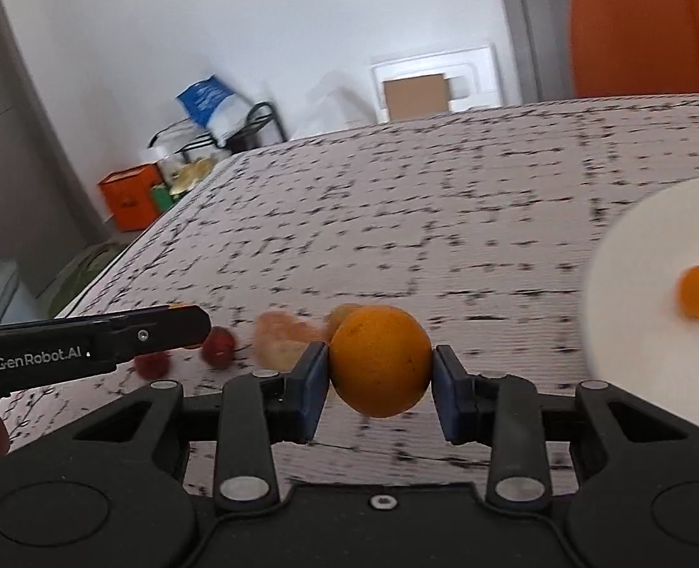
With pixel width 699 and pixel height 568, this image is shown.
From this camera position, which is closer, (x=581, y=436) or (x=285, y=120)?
(x=581, y=436)

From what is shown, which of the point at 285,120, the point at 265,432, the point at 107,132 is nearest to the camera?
the point at 265,432

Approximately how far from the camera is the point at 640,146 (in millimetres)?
302

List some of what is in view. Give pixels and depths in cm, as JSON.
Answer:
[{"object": "orange", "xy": [381, 360], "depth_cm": 12.0}]

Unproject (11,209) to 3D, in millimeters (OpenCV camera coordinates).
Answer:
(-1891, -362, 2095)

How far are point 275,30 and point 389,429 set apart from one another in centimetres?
183.4

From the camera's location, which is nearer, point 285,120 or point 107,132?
point 285,120

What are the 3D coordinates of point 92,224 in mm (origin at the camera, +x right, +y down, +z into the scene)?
(-1557, -323, 2524)

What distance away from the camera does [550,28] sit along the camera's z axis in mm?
1302

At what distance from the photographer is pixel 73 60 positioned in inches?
79.97

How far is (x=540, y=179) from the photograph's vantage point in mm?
314

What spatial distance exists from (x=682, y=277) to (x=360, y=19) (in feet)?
5.474

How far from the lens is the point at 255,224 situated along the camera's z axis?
0.403m

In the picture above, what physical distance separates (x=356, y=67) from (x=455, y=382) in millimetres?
1777

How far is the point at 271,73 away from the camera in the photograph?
1799mm

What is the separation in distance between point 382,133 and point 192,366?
32.2 centimetres

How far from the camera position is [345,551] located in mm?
49

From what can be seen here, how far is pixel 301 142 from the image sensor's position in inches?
21.48
